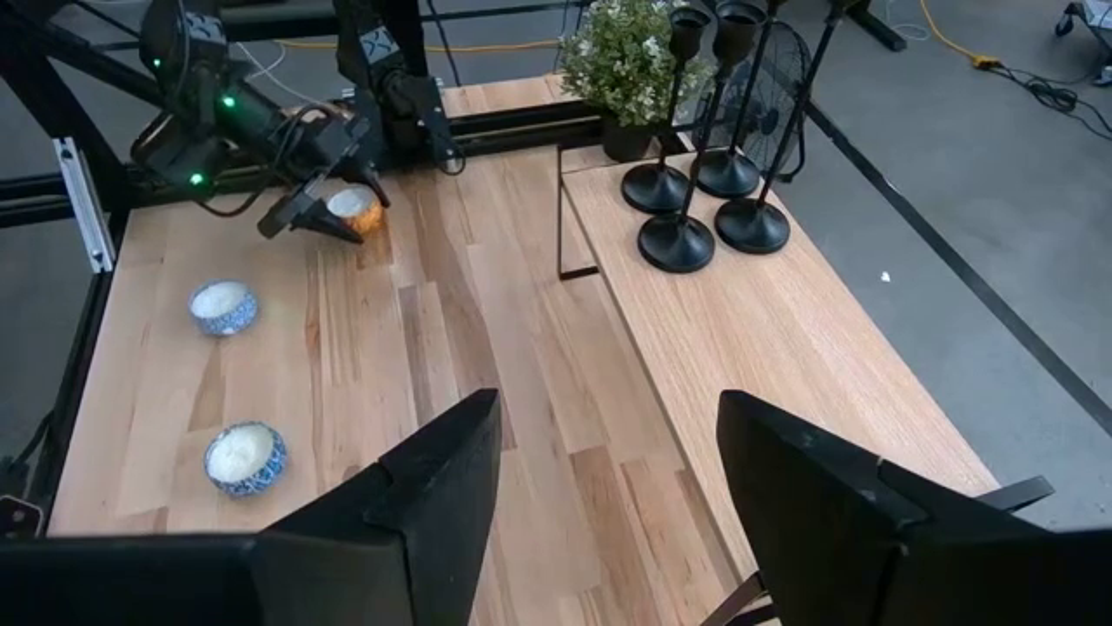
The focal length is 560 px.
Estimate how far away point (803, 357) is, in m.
0.439
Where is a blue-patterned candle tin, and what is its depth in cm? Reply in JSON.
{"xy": [252, 486], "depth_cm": 48.1}
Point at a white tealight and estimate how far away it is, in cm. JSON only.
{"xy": [240, 451], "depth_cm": 49.0}
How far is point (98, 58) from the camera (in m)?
0.583
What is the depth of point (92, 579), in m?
0.034
